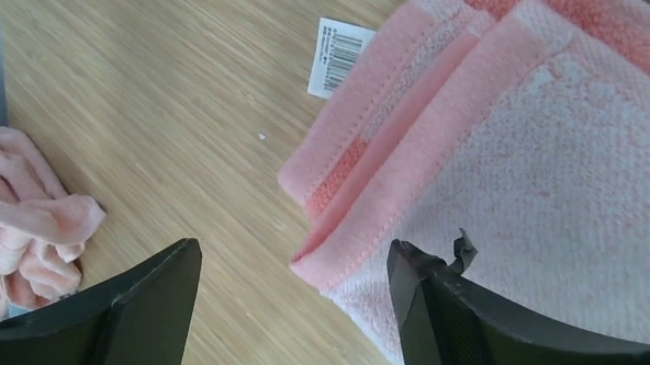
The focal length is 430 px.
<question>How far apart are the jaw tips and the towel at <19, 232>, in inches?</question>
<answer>approx 10.7 inches</answer>
